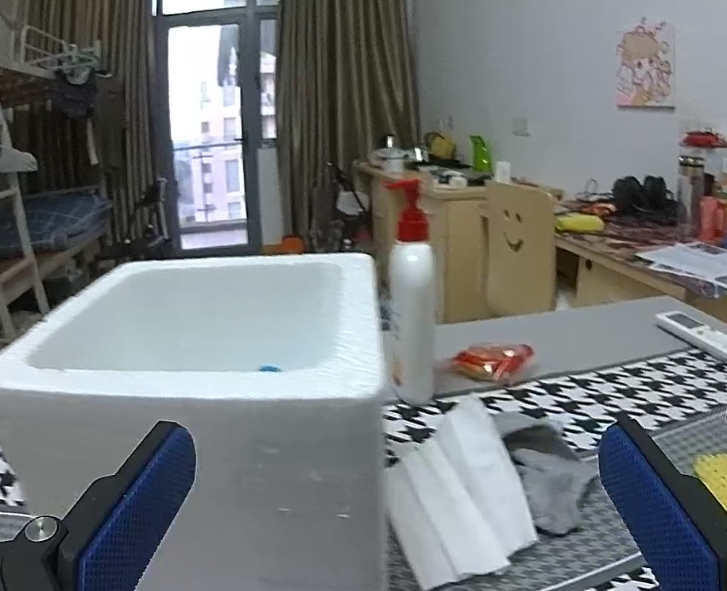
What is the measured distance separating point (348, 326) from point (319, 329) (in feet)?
0.36

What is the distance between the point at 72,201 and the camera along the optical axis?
3006 millimetres

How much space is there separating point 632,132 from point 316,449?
172.2 centimetres

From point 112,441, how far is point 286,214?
12.153 ft

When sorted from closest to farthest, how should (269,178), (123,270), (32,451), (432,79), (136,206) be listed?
(32,451), (123,270), (136,206), (432,79), (269,178)

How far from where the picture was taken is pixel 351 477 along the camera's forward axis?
0.16m

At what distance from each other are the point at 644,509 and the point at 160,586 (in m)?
0.20

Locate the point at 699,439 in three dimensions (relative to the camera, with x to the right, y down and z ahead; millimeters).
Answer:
(282, 126, 330)

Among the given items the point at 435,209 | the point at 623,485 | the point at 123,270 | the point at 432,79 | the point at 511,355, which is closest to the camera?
the point at 623,485

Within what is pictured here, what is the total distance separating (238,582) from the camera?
0.18m

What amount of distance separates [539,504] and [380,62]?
3.83 meters

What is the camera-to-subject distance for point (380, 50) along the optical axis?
3.52m

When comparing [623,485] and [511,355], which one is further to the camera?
[511,355]

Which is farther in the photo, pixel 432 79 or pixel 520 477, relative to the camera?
pixel 432 79

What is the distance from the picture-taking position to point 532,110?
82.15 inches

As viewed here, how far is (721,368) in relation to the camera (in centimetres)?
43.6

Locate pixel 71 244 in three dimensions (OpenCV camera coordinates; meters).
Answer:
(-1.821, -0.302, 2.647)

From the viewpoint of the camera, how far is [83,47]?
3001 mm

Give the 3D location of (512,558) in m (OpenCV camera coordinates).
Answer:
(0.087, 0.159, 0.254)

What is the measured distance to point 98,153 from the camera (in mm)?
2966

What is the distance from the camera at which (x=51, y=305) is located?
254.6cm

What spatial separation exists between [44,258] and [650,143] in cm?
295.0
